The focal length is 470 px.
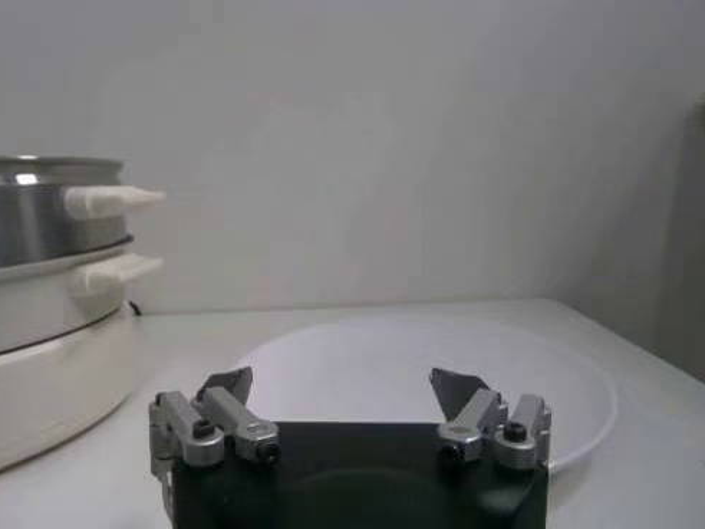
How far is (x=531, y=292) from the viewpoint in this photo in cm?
73.9

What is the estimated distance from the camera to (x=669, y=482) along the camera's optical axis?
30.5 cm

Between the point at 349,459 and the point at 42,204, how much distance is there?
0.974 ft

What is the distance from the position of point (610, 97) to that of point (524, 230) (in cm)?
21.7

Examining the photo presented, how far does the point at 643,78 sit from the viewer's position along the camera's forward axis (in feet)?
2.237

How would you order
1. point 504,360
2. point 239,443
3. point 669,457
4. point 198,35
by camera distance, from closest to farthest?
point 239,443 < point 669,457 < point 504,360 < point 198,35

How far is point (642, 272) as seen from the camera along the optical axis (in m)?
0.740

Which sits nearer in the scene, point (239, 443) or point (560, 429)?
point (239, 443)

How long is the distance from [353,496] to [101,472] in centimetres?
28.6

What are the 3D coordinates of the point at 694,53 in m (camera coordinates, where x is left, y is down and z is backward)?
(-0.469, -0.290, -0.678)

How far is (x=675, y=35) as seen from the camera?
2.204 ft

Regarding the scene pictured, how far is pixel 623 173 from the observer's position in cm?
70.8

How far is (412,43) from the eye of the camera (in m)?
0.657

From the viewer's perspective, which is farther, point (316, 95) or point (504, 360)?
point (316, 95)

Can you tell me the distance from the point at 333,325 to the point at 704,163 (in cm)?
59.7

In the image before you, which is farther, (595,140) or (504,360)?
(595,140)

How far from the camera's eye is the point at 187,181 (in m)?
0.682

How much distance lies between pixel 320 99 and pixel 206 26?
188mm

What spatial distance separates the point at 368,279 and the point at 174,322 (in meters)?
0.297

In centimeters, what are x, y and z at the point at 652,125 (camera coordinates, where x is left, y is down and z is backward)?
(-42.6, -19.7, -69.6)

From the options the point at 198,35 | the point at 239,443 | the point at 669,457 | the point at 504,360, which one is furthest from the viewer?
the point at 198,35

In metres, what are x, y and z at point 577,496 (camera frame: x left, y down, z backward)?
(-0.136, 0.141, -0.292)

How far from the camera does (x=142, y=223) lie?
0.691 meters
